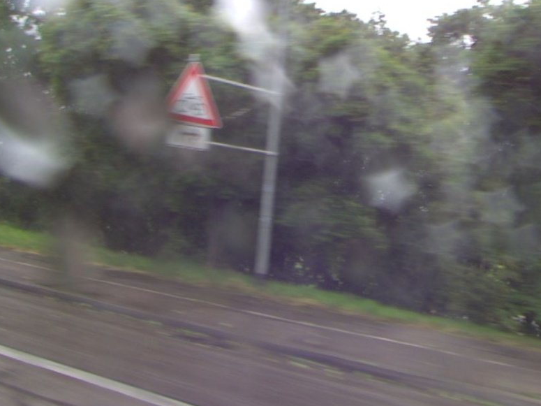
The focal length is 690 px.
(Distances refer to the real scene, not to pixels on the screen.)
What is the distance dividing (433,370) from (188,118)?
6226 mm

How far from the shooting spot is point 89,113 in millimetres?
16630

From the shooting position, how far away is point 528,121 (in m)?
11.9

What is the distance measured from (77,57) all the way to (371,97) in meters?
5.75

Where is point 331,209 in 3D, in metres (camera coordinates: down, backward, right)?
(0.12, -13.88, 1.25)

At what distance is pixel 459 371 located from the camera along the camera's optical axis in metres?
7.95

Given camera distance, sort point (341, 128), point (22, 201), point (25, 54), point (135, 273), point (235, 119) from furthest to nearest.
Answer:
point (22, 201), point (25, 54), point (235, 119), point (135, 273), point (341, 128)

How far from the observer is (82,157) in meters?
21.2

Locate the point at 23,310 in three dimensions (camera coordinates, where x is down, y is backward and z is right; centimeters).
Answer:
(141, -951, -334)

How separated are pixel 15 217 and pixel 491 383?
74.4 ft

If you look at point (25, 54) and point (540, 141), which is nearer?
point (540, 141)

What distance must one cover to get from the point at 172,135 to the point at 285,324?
12.8 feet

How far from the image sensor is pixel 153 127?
1490 cm

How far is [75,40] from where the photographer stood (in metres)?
13.6

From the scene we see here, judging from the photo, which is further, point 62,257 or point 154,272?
point 62,257

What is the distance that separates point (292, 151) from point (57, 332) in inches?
277

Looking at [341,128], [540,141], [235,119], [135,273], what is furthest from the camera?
[235,119]

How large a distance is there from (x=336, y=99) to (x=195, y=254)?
9.93 m

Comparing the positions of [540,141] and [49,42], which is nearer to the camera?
[540,141]

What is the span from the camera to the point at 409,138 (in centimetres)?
1417

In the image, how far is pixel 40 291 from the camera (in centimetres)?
1134

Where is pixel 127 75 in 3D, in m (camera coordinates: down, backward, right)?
(-2.59, -15.03, -3.03)

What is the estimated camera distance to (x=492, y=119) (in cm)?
1119
